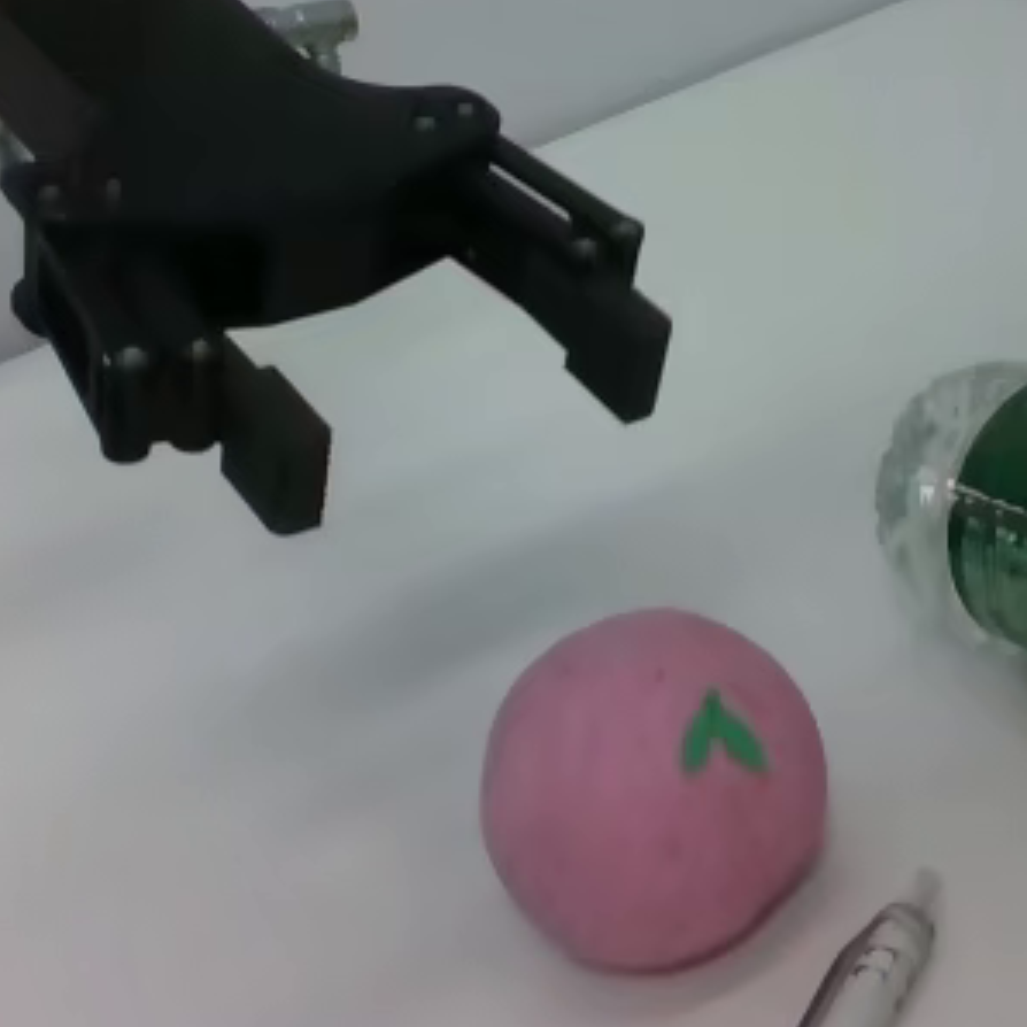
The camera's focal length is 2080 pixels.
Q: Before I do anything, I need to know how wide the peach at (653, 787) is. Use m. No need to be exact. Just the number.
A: 0.07
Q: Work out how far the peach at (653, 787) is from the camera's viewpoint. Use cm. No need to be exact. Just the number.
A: 39
